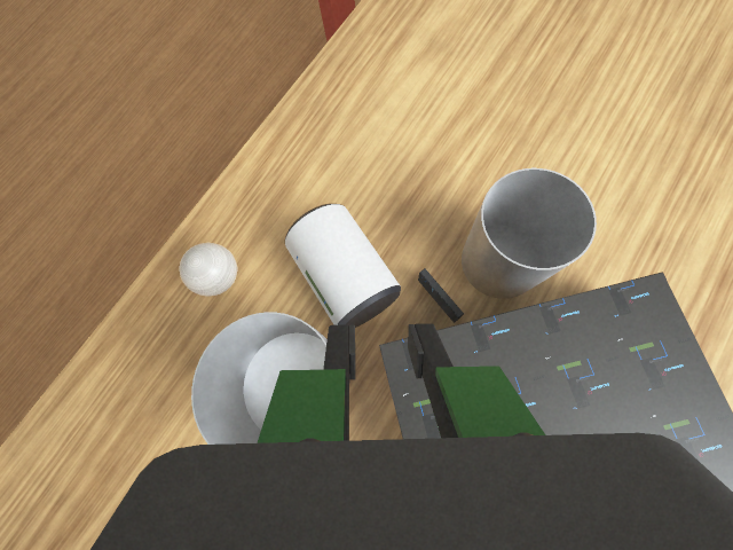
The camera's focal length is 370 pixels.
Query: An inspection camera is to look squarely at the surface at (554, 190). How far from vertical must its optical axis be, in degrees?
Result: 89°
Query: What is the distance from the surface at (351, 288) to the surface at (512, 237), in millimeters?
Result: 193 millimetres
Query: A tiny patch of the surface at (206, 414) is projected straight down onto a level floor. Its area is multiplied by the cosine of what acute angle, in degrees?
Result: 89°
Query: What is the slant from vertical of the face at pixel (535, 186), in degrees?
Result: 1°
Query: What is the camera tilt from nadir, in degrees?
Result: 16°
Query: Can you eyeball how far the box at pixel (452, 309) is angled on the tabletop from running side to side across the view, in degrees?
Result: 53°
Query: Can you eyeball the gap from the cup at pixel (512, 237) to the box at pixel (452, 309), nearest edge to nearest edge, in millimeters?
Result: 34 millimetres
